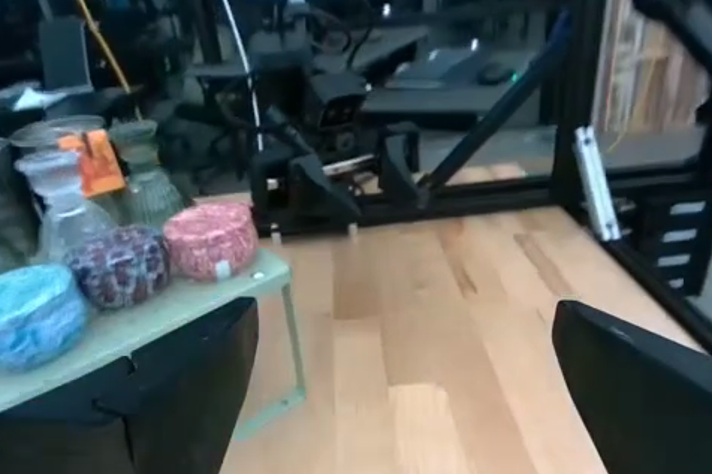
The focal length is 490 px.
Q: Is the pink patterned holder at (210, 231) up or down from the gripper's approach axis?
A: Down
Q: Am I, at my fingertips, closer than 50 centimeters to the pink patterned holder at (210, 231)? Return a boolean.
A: True
